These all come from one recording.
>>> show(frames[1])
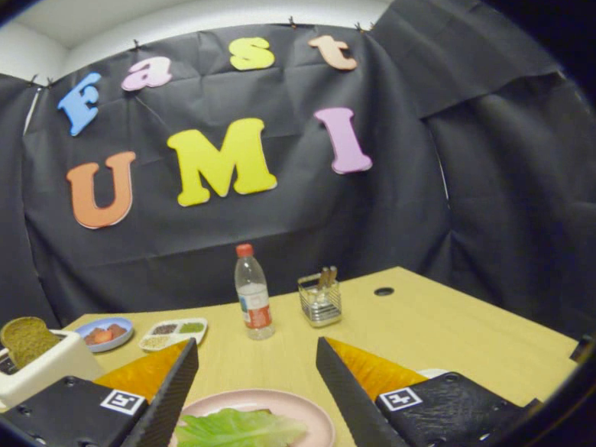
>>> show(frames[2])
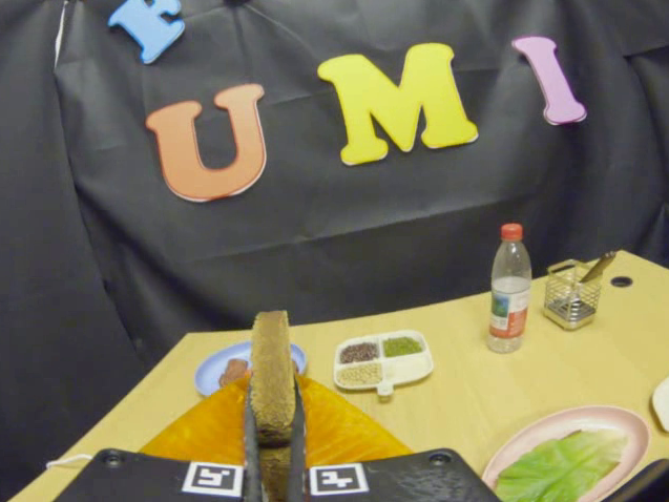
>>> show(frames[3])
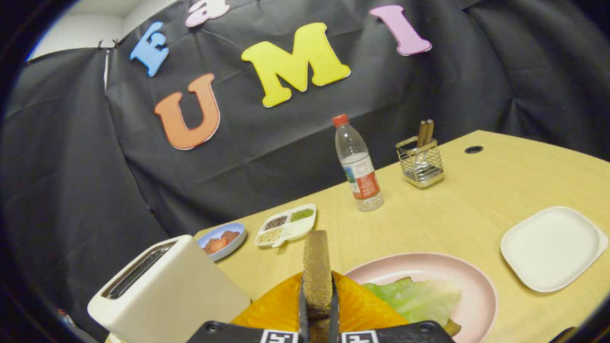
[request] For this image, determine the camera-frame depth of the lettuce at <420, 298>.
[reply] About 162 millimeters
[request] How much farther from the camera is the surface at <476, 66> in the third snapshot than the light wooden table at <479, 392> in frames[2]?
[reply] 210 millimeters
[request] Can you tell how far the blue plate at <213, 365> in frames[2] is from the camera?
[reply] About 572 millimeters
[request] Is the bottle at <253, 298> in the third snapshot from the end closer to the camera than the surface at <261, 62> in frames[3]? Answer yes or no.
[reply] Yes
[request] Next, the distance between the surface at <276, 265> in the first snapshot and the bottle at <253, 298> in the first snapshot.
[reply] About 398 millimeters
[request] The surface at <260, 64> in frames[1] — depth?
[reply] About 838 millimeters
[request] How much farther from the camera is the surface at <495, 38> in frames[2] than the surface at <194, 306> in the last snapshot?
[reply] 508 millimeters
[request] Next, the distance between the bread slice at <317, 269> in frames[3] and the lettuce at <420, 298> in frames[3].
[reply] About 141 millimeters
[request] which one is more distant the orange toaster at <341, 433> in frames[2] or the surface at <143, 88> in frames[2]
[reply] The surface at <143, 88> in frames[2]
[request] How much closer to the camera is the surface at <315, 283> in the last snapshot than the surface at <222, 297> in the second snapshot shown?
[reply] 722 millimeters
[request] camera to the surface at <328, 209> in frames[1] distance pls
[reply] About 894 millimeters
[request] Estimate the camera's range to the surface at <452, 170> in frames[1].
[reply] About 850 millimeters
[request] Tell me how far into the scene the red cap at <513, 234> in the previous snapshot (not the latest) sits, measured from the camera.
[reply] About 450 millimeters
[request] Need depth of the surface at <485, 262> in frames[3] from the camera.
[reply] About 178 millimeters
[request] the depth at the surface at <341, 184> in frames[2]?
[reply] About 797 millimeters
